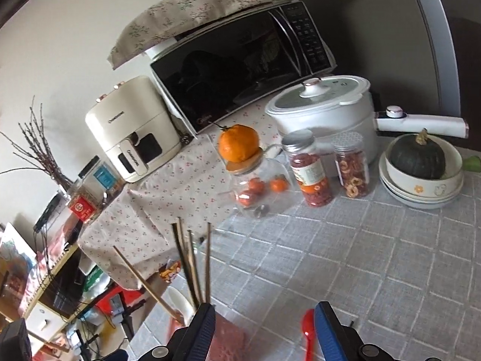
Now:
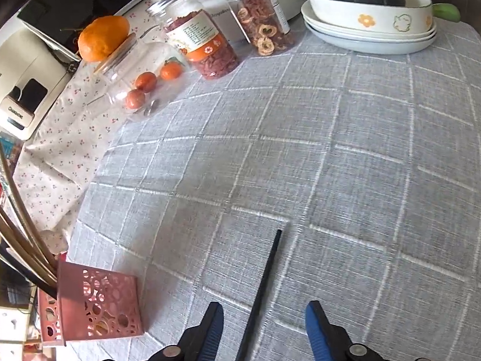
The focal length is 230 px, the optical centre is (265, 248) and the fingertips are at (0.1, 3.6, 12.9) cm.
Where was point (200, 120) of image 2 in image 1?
[305, 240]
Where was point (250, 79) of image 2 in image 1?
[341, 217]
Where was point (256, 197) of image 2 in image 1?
[341, 300]
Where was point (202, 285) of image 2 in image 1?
[300, 346]
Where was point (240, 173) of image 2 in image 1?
[332, 285]
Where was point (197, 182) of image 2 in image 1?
[303, 284]
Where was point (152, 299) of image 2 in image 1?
[257, 350]
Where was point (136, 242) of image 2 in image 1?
[249, 311]
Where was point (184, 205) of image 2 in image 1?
[292, 296]
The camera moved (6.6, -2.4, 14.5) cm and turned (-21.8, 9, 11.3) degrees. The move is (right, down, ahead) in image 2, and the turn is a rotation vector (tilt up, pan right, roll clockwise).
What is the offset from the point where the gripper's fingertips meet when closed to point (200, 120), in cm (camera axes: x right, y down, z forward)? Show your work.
Match in image 1: (305, 240)
Lens distortion: too large to triangulate
Depth by eye ≈ 23.0 cm
Right of the camera ≈ -7.6 cm
Down from the camera ≈ -14.9 cm
From the fingertips = (right, down, depth) - fingertips = (-7.6, -14.9, 23.0) - (0.1, 3.6, 12.9) = (-7.7, -18.5, 10.1) cm
If I closed now, would that point be between the fingertips? no
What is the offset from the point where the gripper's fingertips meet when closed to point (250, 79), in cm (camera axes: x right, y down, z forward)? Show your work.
Match in image 1: (341, 217)
Lens distortion: too large to triangulate
Depth by eye ≈ 21.9 cm
Right of the camera ≈ -1.9 cm
Down from the camera ≈ -20.0 cm
From the fingertips = (right, down, depth) - fingertips = (-1.9, -20.0, 21.9) - (0.1, 3.6, 12.9) = (-2.0, -23.6, 9.0) cm
If I closed now, would that point be between the fingertips? no
